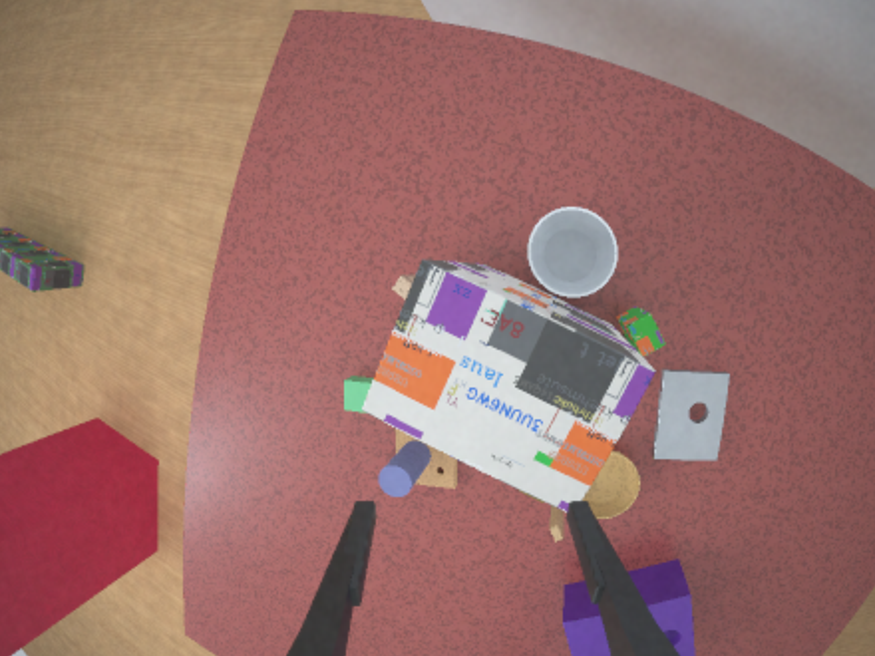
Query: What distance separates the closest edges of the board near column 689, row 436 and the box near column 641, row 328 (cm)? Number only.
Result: 3.9
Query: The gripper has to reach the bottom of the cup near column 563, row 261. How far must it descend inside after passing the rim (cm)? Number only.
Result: 8.3
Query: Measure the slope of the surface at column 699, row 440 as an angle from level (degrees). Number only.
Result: 0
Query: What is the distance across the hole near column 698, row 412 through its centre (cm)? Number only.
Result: 2.2
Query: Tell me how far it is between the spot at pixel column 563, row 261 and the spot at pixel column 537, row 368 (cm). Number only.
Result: 22.8
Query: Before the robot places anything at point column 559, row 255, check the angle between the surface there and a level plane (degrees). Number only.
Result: 0
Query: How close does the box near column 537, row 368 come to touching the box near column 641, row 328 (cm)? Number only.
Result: 0.7
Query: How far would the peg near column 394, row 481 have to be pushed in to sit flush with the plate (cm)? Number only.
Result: 7.0
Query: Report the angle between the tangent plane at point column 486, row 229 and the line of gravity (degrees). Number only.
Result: 90
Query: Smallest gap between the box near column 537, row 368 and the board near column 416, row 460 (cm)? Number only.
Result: 7.3
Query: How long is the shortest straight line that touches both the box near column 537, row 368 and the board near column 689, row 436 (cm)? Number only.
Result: 6.7
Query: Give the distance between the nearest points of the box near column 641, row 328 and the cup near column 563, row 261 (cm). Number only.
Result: 3.8
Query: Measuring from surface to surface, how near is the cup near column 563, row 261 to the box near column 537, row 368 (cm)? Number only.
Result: 0.7
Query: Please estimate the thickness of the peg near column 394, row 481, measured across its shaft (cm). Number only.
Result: 3.3
